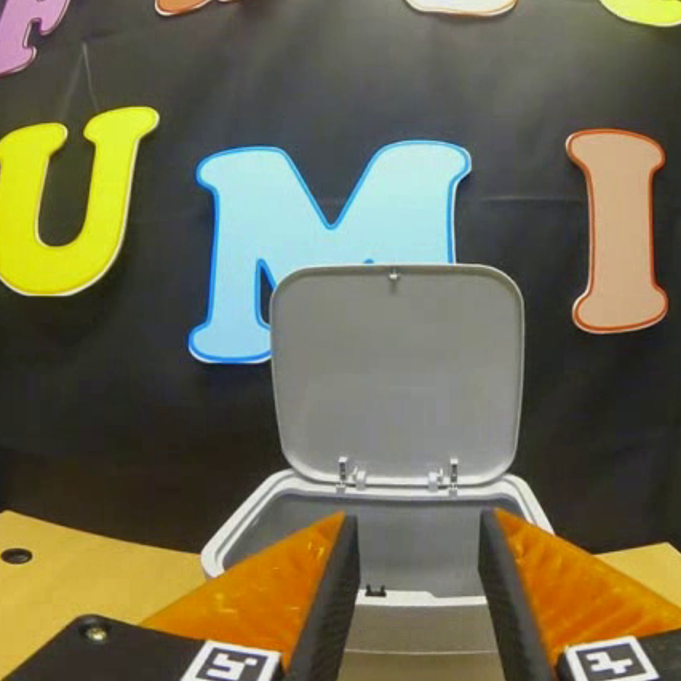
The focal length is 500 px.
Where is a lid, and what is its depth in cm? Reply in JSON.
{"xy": [392, 334], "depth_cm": 37.5}
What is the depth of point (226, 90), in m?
0.614
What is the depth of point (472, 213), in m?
0.611
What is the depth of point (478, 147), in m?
0.619
